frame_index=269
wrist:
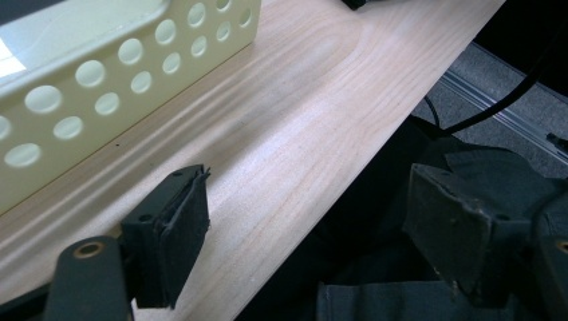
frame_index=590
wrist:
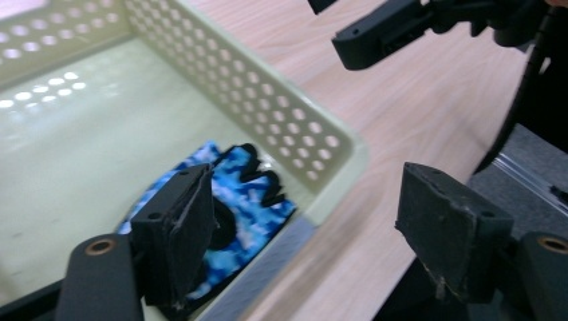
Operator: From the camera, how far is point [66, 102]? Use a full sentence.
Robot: Measured from the camera, point [66, 102] is 25.4 cm away.
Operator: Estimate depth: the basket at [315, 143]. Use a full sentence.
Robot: The camera depth at the basket at [315, 143] is 20.8 cm.
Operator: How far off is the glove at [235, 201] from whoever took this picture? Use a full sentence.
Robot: The glove at [235, 201] appears at a camera distance of 21.3 cm.
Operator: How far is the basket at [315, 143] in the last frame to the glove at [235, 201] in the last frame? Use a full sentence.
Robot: The glove at [235, 201] in the last frame lies at a distance from the basket at [315, 143] in the last frame of about 7.2 cm.
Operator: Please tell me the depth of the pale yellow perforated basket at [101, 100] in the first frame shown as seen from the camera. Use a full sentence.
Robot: In camera coordinates, the pale yellow perforated basket at [101, 100] in the first frame shown has a depth of 10.2 cm.
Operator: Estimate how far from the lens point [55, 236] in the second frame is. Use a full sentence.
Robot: From the lens, point [55, 236] in the second frame is about 19.9 cm away.
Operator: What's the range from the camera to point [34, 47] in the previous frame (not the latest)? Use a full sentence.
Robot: The camera depth at point [34, 47] in the previous frame (not the latest) is 13.8 cm.
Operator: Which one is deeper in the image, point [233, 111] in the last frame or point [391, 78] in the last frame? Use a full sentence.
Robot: Checking point [391, 78] in the last frame against point [233, 111] in the last frame, the farther from the camera turns out to be point [391, 78] in the last frame.
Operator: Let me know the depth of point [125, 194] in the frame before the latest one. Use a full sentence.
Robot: Seen from the camera, point [125, 194] in the frame before the latest one lies at a depth of 11.3 cm.
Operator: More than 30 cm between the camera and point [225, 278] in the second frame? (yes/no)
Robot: No.
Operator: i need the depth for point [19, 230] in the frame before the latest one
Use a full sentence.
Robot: The z-distance from the camera to point [19, 230] in the frame before the latest one is 10.1 cm.
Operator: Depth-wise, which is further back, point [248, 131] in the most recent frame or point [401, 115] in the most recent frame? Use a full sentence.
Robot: Between point [248, 131] in the most recent frame and point [401, 115] in the most recent frame, the greater distance from the camera belongs to point [401, 115] in the most recent frame.
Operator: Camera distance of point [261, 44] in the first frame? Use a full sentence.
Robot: Seen from the camera, point [261, 44] in the first frame lies at a depth of 16.6 cm.
